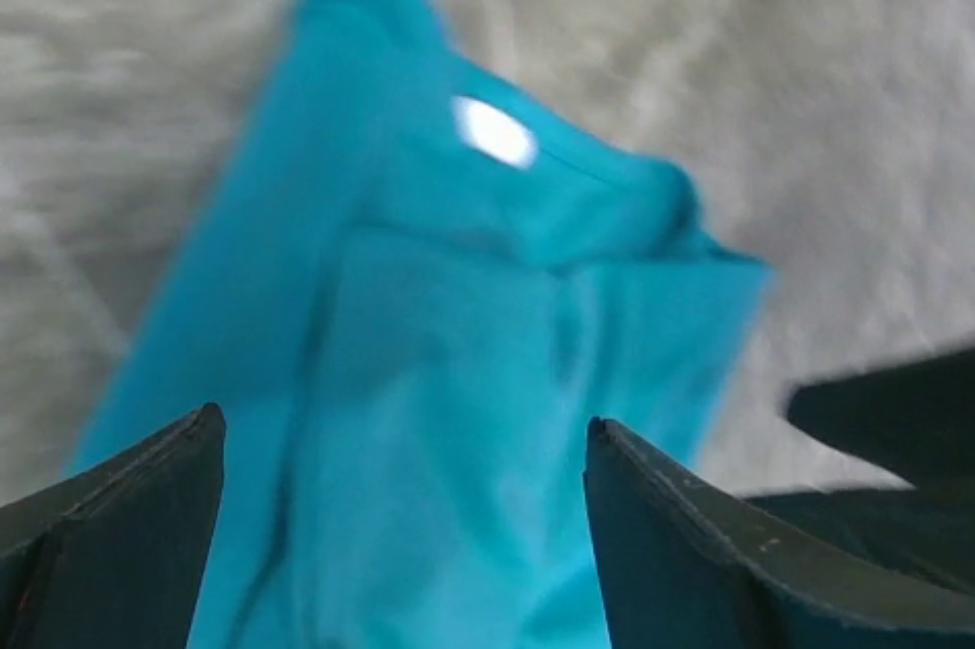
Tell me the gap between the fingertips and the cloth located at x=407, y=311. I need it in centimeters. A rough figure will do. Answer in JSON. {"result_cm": 7}
